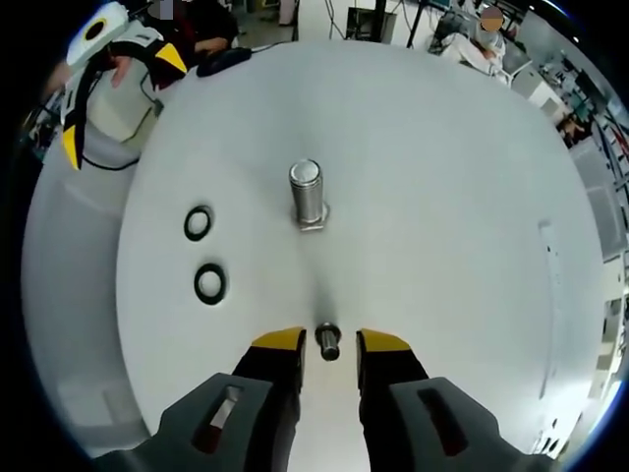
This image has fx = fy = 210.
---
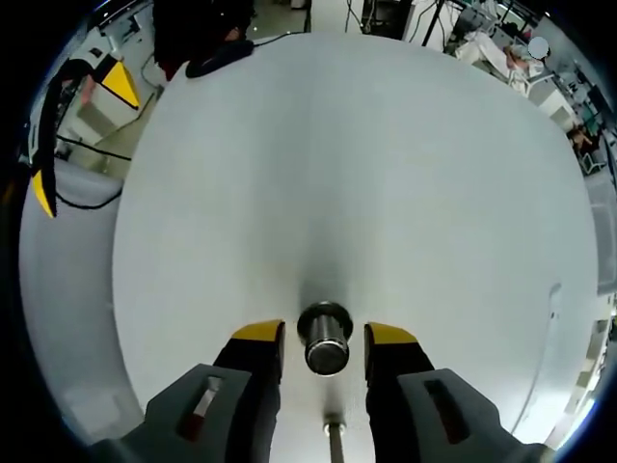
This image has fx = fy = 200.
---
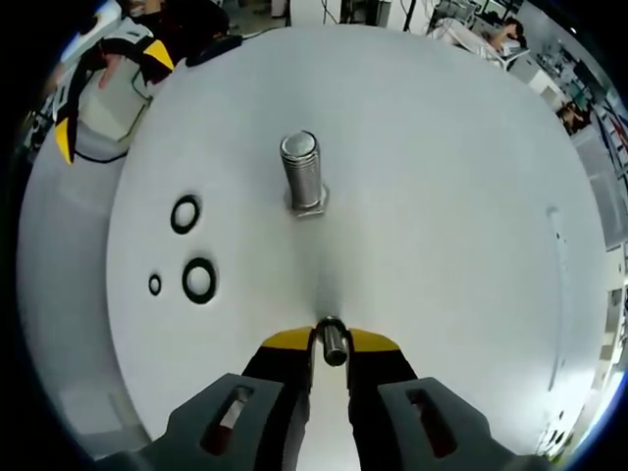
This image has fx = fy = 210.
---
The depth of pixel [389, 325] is 0.133 m.
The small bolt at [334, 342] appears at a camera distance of 0.104 m.
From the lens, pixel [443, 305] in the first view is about 0.156 m away.
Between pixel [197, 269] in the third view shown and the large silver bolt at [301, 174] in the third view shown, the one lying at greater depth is pixel [197, 269] in the third view shown.
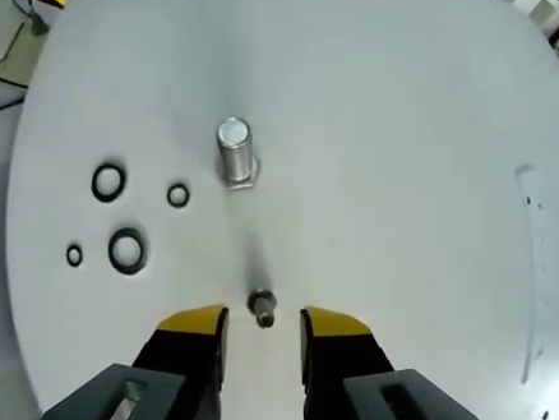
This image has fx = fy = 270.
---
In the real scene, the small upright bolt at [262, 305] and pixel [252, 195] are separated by 0.079 m, point to point.
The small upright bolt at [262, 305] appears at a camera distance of 0.173 m.
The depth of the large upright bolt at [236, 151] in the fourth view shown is 0.138 m.
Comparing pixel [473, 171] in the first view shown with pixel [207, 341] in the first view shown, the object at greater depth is pixel [473, 171] in the first view shown.
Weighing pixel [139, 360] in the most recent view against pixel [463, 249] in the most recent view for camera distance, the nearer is pixel [139, 360] in the most recent view.
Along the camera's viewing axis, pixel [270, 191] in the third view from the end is 0.156 m out.
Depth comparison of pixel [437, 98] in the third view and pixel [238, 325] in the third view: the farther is pixel [437, 98] in the third view.
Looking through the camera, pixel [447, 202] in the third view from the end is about 0.153 m away.
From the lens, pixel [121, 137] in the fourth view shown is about 0.194 m away.
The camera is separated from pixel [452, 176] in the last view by 0.222 m.
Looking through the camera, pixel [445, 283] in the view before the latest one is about 0.140 m away.
